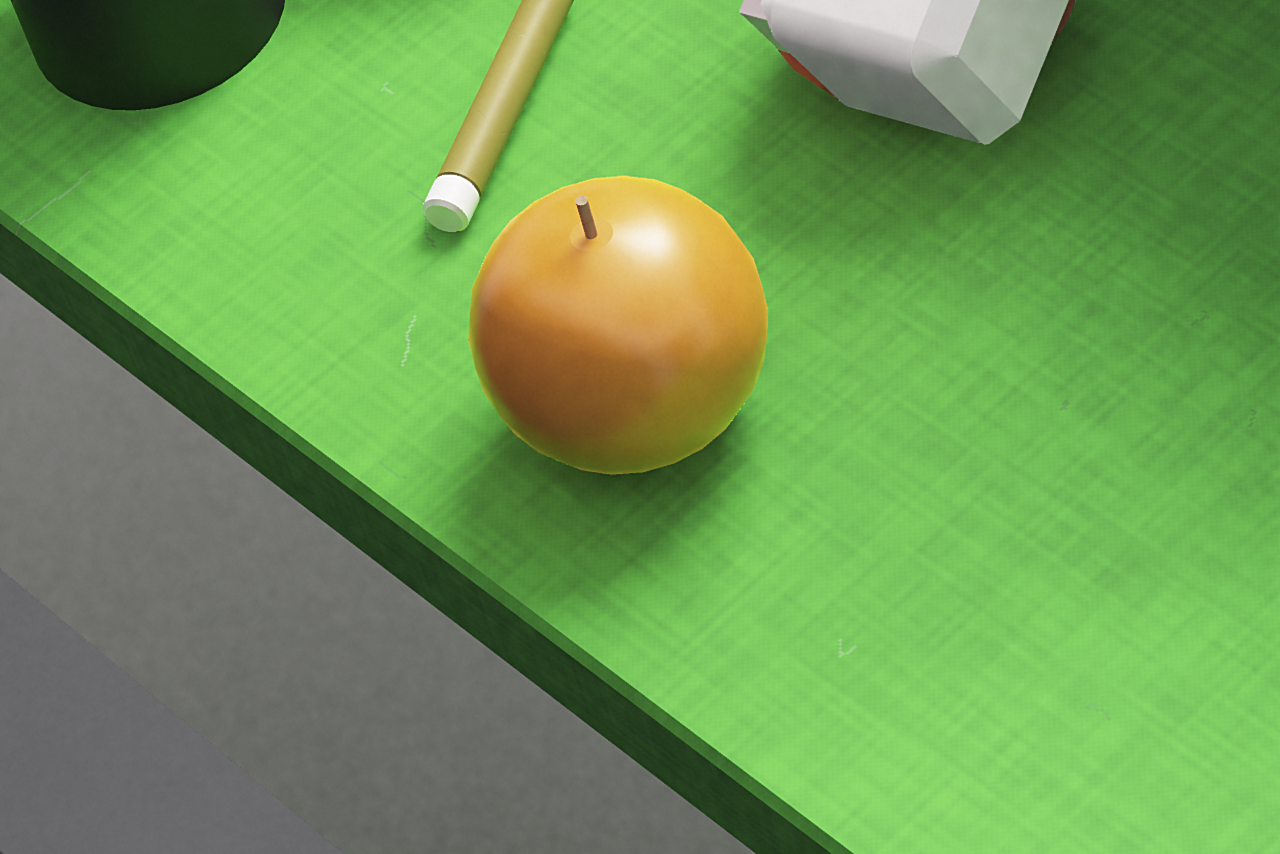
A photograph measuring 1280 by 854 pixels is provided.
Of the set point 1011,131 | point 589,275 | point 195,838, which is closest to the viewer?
point 195,838

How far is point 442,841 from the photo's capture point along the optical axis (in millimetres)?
1969

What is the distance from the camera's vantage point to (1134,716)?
2.833ft

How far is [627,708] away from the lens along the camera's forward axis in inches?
35.24

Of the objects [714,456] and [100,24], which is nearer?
[714,456]

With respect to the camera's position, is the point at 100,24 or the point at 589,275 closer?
the point at 589,275

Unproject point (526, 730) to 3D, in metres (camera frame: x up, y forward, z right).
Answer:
(-0.134, 1.998, -0.050)

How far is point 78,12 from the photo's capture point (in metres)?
0.99

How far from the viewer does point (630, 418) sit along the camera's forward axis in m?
0.89

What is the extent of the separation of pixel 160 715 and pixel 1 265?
62.9 centimetres

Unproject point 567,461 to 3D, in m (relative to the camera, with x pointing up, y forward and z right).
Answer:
(-0.007, 0.906, -0.015)

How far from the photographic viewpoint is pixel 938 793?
861mm

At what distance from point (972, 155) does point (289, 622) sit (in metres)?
1.13

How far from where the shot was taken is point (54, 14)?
99.9cm

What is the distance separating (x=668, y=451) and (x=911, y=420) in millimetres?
53

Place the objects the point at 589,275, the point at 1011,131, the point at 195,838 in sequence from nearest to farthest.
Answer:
the point at 195,838 → the point at 589,275 → the point at 1011,131

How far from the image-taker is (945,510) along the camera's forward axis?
903mm

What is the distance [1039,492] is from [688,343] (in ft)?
0.25

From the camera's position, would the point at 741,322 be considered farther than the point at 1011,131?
No

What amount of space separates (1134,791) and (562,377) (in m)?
0.14

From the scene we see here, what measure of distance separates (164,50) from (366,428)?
0.11 metres

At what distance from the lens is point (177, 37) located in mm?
1003

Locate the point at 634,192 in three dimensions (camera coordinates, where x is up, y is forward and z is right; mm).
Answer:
(47, 901, -1)
